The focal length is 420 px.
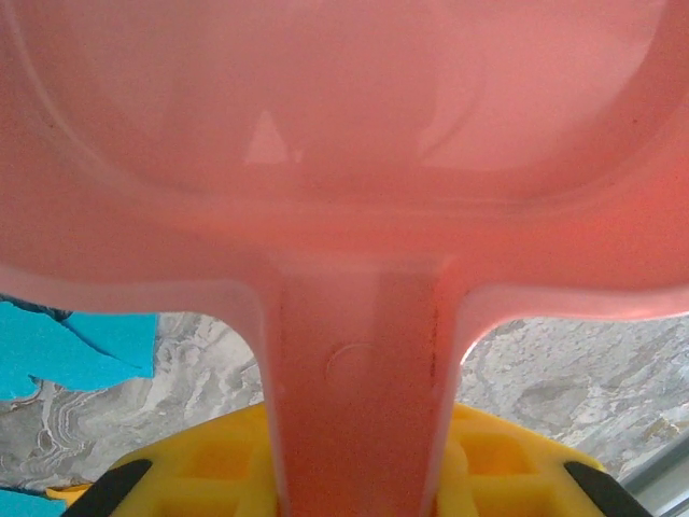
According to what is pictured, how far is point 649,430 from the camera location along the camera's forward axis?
0.19 metres

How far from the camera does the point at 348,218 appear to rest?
73mm

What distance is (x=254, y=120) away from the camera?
0.08m

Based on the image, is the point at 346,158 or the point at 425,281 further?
the point at 346,158

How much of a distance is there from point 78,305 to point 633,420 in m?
0.21

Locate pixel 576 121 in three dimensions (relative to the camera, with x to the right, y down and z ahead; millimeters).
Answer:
(42, -25, 77)

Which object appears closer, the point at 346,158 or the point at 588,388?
the point at 346,158

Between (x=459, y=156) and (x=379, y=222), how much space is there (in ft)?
0.07

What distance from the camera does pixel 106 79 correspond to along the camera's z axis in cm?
7.5

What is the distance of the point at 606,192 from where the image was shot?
7.3cm

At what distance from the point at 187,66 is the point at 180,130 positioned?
0.45 inches

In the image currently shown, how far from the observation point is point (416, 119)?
0.254ft

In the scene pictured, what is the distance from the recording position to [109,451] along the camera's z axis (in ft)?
0.60

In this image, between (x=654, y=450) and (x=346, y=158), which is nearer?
(x=346, y=158)

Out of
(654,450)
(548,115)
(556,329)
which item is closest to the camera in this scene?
(548,115)

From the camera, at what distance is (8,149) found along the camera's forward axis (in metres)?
0.07

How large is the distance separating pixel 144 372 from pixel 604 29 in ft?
0.54

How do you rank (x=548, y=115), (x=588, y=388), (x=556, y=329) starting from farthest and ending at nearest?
(x=588, y=388), (x=556, y=329), (x=548, y=115)

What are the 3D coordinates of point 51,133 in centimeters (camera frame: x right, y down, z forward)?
(-5.2, -2.2, 7.2)

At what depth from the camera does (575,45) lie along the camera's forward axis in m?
0.07

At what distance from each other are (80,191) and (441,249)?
2.40 inches

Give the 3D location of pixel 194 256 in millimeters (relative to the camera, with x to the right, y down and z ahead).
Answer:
(-22, 0, 59)

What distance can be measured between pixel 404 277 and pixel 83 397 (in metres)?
0.16
